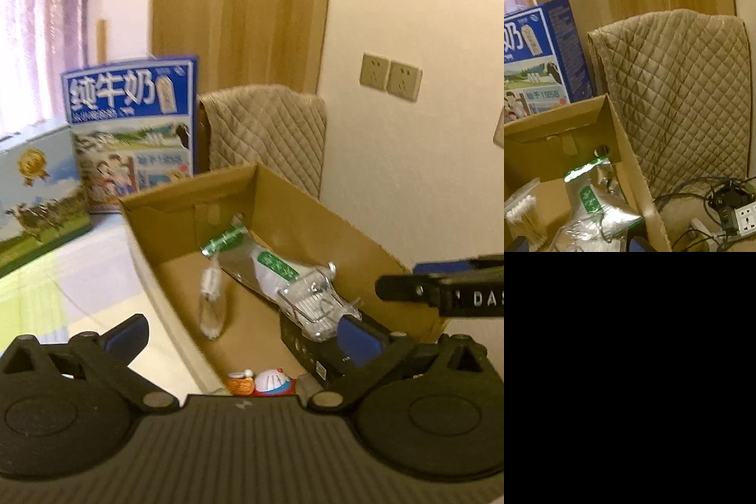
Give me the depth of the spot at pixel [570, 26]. In camera coordinates, the spot at pixel [570, 26] has a depth of 486 millimeters.
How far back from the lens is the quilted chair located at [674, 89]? The distance between the camera and the quilted chair located at [674, 89] comes out to 651 millimeters.
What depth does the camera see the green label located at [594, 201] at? From the look of it, the green label located at [594, 201] is 319 millimeters from the camera.
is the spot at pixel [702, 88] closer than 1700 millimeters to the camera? yes
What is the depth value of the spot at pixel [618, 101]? The scene depth at the spot at pixel [618, 101] is 624 millimeters.
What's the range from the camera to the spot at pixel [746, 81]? The z-distance from the camera to the spot at pixel [746, 81] is 697 millimeters.
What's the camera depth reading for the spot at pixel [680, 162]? In camera coordinates, the spot at pixel [680, 162] has a depth of 746 millimeters.
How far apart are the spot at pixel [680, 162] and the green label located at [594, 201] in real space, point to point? A straight line from the spot at pixel [680, 162] to the green label located at [594, 201] would be 464 millimeters long.
